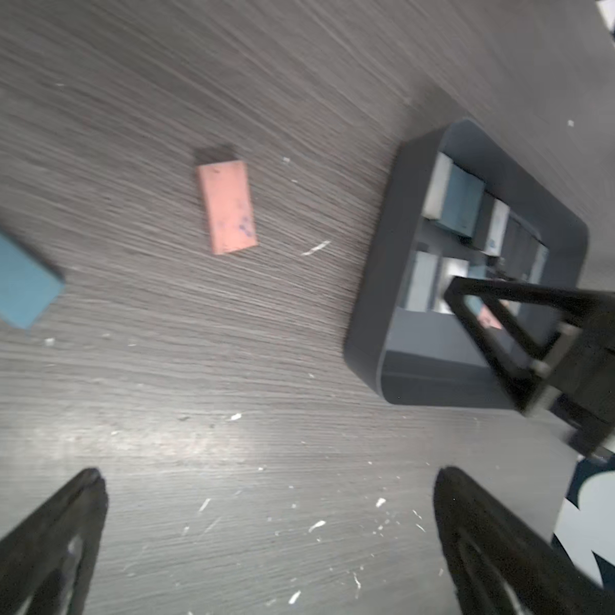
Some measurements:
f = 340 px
Relative to the box @ column 386, row 255, which way is the pink eraser in the photo: right or left?

left

Would the fingertips end up beyond the pink eraser if the gripper moved forward exactly 70 millimeters? Answer yes or no.

no

Avoiding the pink eraser: gripper up or down in frame?

down

